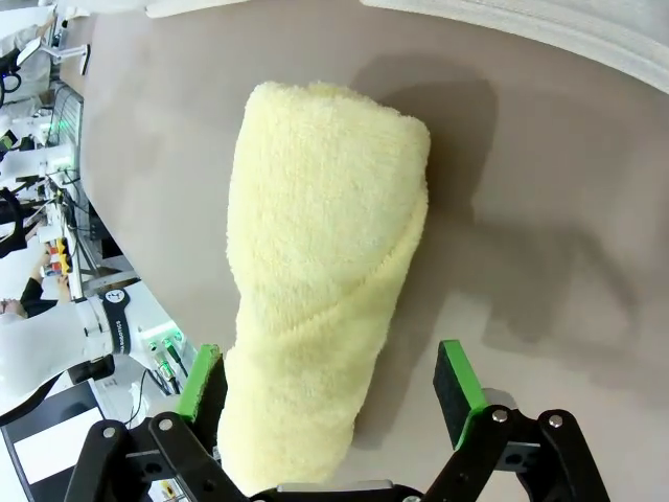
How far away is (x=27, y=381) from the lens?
421 millimetres

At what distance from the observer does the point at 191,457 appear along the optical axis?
0.255ft

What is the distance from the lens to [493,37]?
0.131 metres

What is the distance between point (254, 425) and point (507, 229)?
14.5cm

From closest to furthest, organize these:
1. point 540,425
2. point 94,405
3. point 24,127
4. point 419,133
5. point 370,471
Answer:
point 540,425, point 419,133, point 370,471, point 94,405, point 24,127

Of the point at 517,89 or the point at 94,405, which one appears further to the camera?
the point at 94,405

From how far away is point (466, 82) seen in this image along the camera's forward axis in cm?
14.4

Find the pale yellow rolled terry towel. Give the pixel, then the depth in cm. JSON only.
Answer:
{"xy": [319, 294], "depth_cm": 13.7}

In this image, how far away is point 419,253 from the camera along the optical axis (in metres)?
0.175

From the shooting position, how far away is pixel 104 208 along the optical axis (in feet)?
1.670

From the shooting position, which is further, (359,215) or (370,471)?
(370,471)

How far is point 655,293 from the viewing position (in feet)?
0.351

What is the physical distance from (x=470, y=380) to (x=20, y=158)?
180.6 cm

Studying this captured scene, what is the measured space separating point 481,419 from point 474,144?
110 millimetres

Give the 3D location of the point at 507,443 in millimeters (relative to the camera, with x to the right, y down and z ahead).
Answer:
(46, 49, 85)

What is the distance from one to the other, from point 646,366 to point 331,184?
0.472 ft

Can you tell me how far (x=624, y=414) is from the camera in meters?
0.118

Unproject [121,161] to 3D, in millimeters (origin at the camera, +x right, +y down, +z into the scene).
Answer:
(-276, -124, 425)
